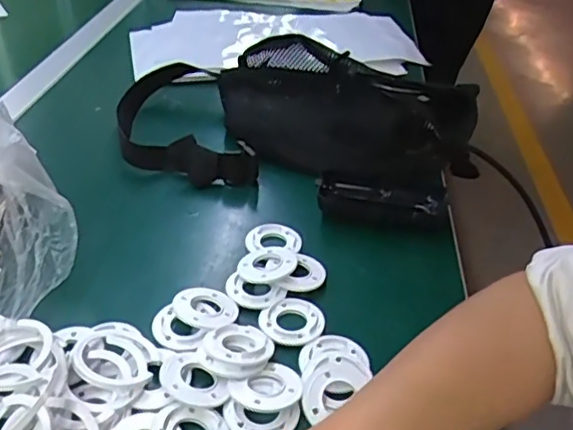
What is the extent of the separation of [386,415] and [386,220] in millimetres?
271

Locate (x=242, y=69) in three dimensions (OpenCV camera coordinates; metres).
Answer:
(-0.050, -0.166, 0.662)

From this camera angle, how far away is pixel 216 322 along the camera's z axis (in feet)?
1.291

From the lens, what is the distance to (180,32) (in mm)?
898

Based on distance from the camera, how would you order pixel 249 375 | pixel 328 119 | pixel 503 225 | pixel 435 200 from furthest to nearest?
1. pixel 503 225
2. pixel 328 119
3. pixel 435 200
4. pixel 249 375

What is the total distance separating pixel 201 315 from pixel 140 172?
21.0cm

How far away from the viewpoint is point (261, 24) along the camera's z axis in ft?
3.141

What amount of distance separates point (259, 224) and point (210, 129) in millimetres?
192

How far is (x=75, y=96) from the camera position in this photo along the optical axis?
0.670 meters

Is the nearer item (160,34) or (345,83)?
(345,83)

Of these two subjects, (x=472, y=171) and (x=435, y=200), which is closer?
(x=435, y=200)

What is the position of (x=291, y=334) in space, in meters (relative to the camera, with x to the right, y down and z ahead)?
(0.003, 0.081, 0.393)

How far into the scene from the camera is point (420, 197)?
1.746ft

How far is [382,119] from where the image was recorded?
579 millimetres

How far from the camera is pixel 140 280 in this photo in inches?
18.55

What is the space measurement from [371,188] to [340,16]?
2.342ft

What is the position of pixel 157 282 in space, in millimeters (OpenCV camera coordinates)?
(-105, 55, 474)

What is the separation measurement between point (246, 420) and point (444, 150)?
1.232ft

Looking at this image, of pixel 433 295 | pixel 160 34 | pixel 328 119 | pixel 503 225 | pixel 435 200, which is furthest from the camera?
pixel 160 34

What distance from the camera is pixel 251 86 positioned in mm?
655

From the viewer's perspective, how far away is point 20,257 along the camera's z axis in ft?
1.354

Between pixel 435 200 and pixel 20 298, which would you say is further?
pixel 435 200
